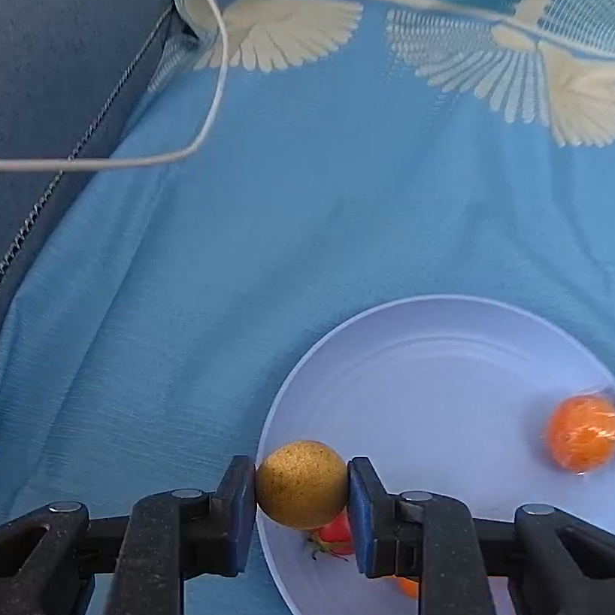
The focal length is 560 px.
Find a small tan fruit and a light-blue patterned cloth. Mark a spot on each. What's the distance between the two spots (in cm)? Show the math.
Small tan fruit: at (304, 475), depth ≈ 13.9 cm
Light-blue patterned cloth: at (568, 166), depth ≈ 36.6 cm
Gap in the image plane ≈ 25.1 cm
Depth gap = 36.6 - 13.9 = 22.7 cm
Distance = √(gap in the image plane² + depth gap²) = √(25.1² + 22.7²) = 33.8 cm
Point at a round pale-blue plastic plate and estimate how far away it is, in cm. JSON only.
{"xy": [446, 390], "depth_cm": 26.4}
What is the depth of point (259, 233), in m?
0.314
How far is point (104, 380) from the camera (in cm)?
26.2
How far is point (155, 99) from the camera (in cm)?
37.2
